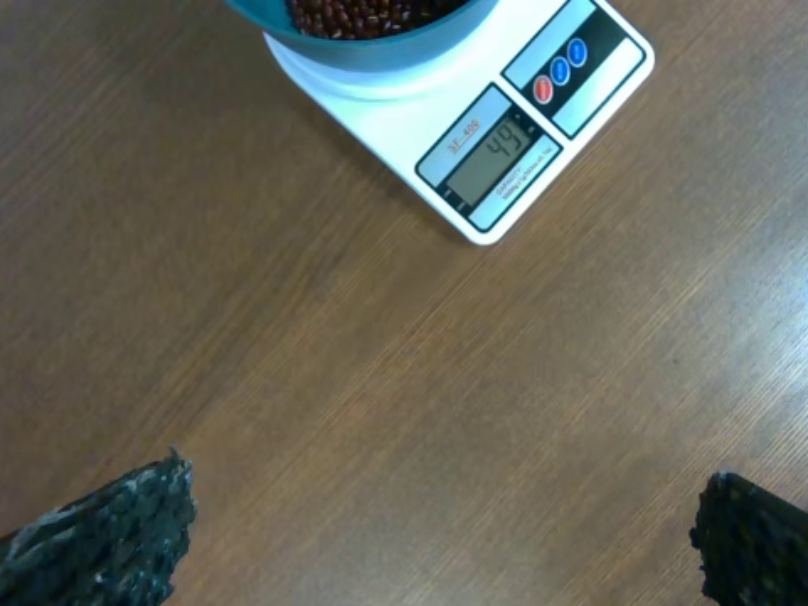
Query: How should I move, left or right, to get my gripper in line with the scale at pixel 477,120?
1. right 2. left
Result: 1.
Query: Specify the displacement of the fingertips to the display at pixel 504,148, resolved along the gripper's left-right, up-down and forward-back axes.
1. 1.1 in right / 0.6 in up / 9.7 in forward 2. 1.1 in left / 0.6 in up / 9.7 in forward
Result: 1.
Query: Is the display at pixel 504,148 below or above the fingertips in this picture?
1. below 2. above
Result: 2.
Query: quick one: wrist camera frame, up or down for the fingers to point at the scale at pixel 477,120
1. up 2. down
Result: 1.
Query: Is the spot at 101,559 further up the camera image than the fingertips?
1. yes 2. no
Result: 2.
